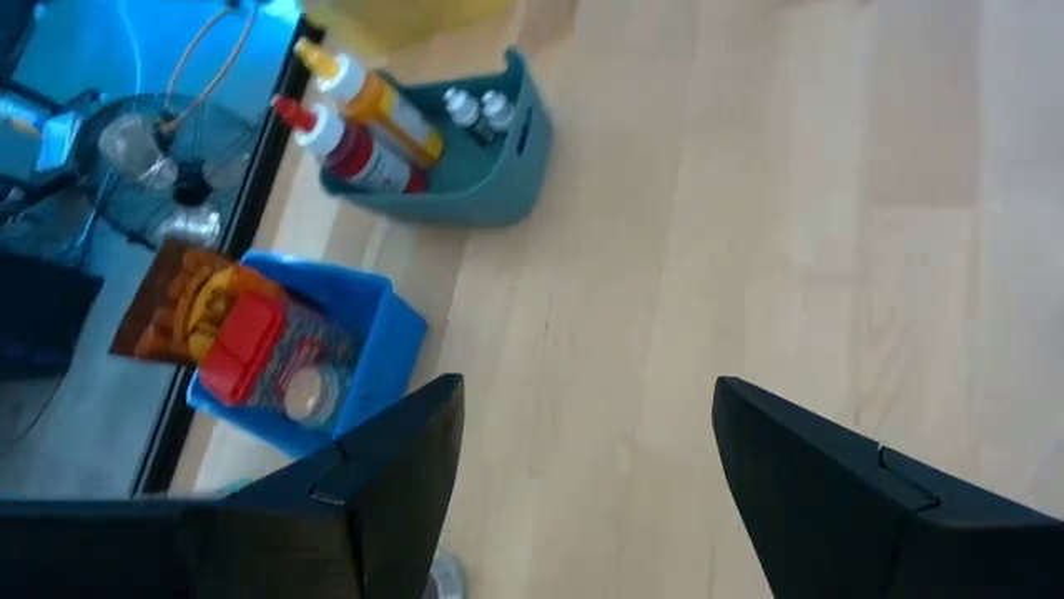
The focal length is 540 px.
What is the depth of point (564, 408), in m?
0.30
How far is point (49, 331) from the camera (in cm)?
223.7
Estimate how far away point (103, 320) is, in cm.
226.9
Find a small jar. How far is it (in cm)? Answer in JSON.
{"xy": [316, 383], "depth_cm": 31.2}
